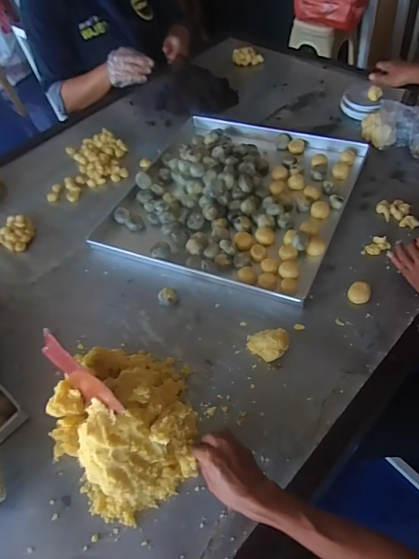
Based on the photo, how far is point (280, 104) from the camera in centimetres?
118.3

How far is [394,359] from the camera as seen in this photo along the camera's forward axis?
0.598 m

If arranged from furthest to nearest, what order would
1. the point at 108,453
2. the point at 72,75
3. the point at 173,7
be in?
the point at 173,7 > the point at 72,75 > the point at 108,453

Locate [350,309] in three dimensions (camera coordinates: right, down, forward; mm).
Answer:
(270, 59, 678)

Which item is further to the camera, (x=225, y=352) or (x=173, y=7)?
(x=173, y=7)

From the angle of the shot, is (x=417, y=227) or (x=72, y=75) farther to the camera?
(x=72, y=75)

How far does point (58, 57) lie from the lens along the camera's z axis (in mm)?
1346

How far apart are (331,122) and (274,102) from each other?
0.638ft

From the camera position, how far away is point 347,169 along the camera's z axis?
2.994 feet

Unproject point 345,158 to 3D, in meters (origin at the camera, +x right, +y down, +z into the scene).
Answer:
(0.340, -0.286, 0.933)

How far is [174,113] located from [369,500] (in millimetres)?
1342

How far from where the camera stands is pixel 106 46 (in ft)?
4.463

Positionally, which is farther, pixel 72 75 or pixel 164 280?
pixel 72 75

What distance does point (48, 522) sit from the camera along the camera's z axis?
1.773 feet

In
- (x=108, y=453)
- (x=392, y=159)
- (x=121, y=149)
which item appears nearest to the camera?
(x=108, y=453)

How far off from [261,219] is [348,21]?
1714 millimetres

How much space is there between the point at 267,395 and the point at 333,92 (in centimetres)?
93.7

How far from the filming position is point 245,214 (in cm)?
87.1

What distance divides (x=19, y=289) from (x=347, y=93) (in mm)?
978

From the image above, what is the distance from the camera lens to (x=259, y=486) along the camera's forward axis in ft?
1.482

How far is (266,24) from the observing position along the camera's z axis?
2.366 m

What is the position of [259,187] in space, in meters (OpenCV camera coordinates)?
(0.127, -0.203, 0.913)

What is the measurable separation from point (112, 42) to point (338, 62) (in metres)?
1.404
